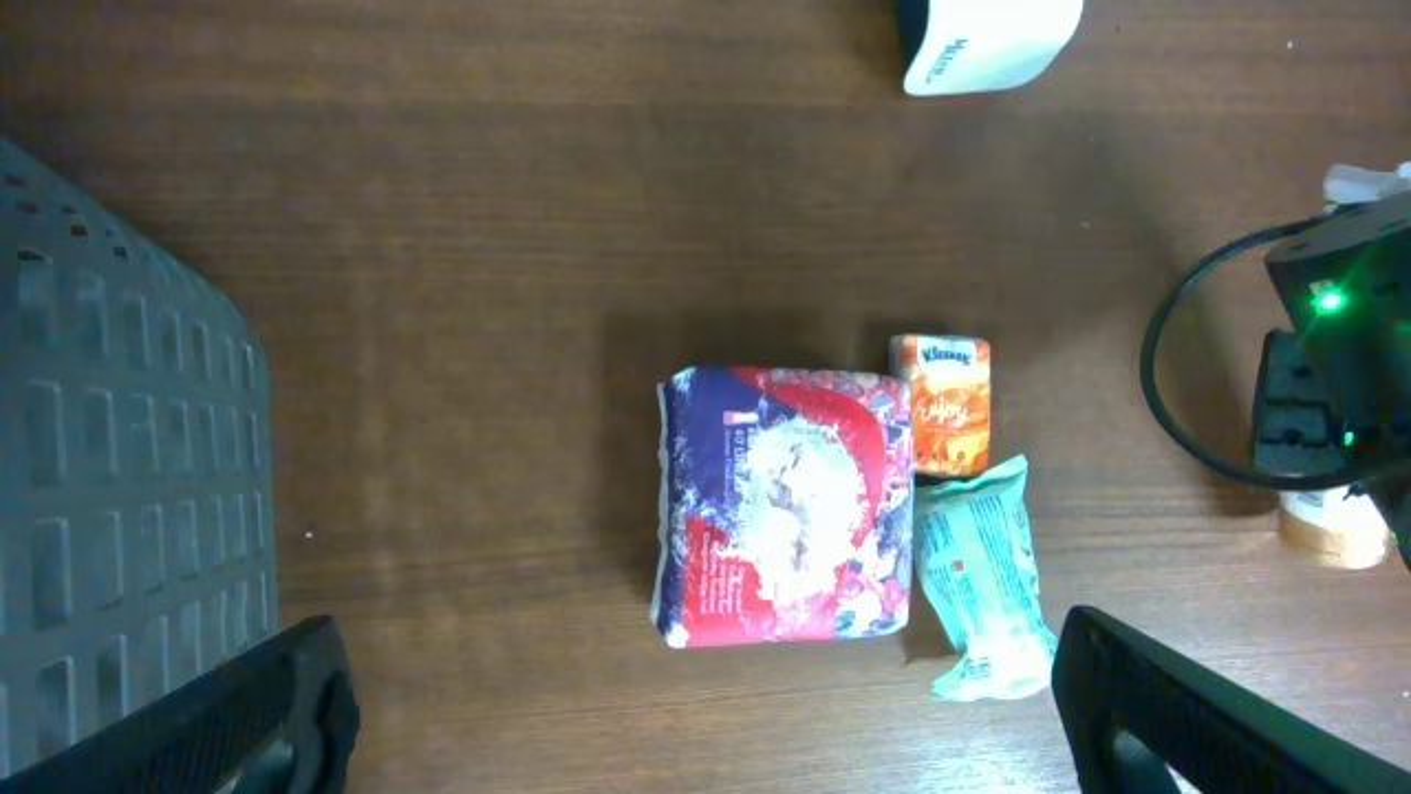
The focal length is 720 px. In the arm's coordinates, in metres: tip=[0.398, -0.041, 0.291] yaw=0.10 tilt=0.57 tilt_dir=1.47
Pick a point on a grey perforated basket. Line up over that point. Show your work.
Grey perforated basket: at (139, 594)
Spot straight below the gripper: (636, 517)
Gap right in the picture ≈ -0.167 m
Gap up in the picture ≈ -0.017 m
Picture right, in the arm's axes = (cos(yaw), sin(yaw)) = (cos(0.10), sin(0.10)) = (0.995, 0.100)
Picture up, in the arm's axes = (-sin(yaw), cos(yaw)) = (-0.100, 0.995)
Move = gap right × picture right + gap up × picture up = -0.167 × (0.995, 0.100) + (-0.017) × (-0.100, 0.995) = (-0.164, -0.034) m
New position = tip + move = (0.398, -0.041) + (-0.164, -0.034) = (0.234, -0.075) m
Distance to move = √((-0.164)² + (-0.034)²) = 0.167 m
Already lined up (within 0.02 m)? 0.167 ≥ 0.02, so no
